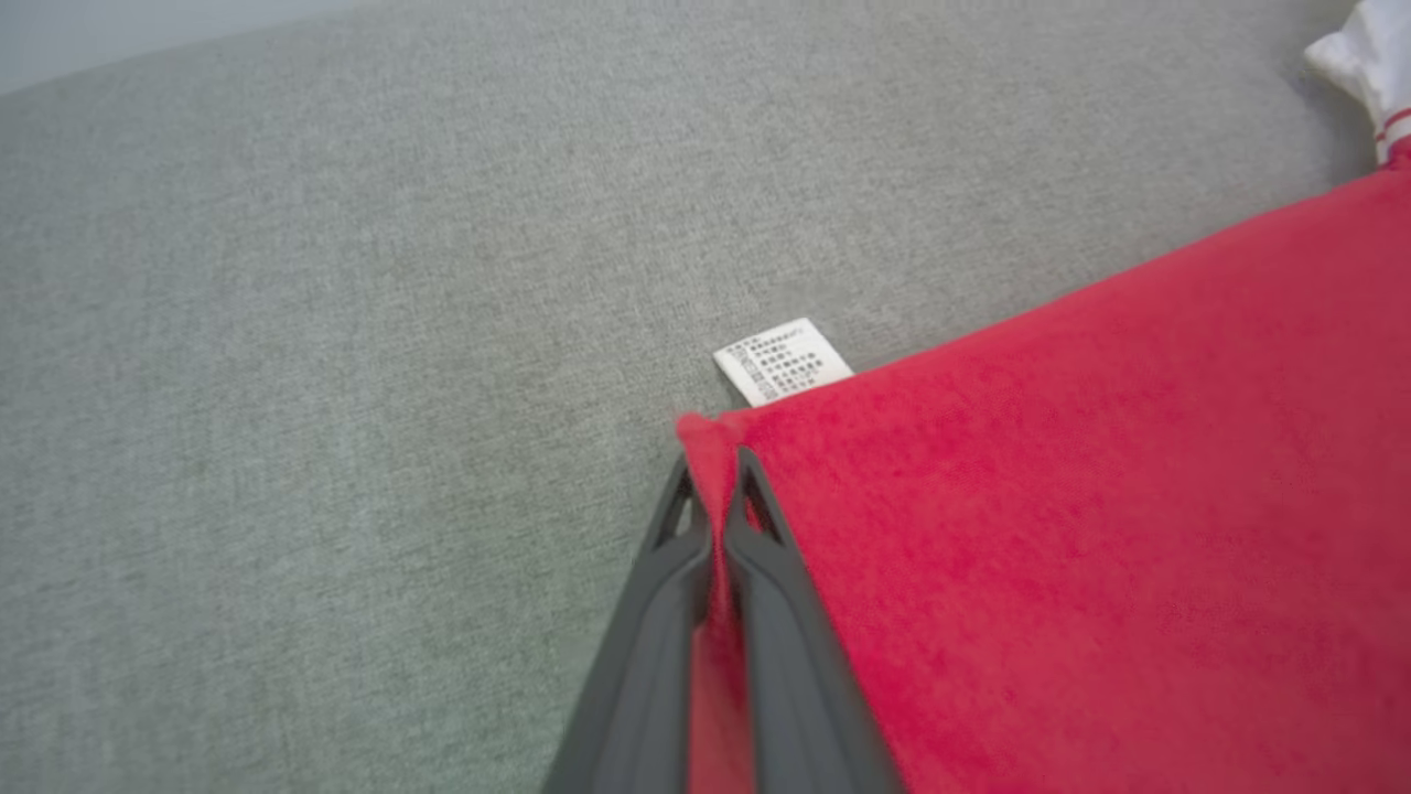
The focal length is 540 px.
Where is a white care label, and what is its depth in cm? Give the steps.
Position in the image: (782, 360)
Opposite edges: (729, 381), (830, 345)
Span in pixels = √((830 − 729)² + (381 − 345)²) = 107 px
Real span ≈ 2.7 cm
Depth = focal length × real span / span in pixels = 540 × 2.7 / 107 = 13.6 cm
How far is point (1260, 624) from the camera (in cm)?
10.8
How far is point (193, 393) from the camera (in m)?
0.130
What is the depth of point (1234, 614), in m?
0.109
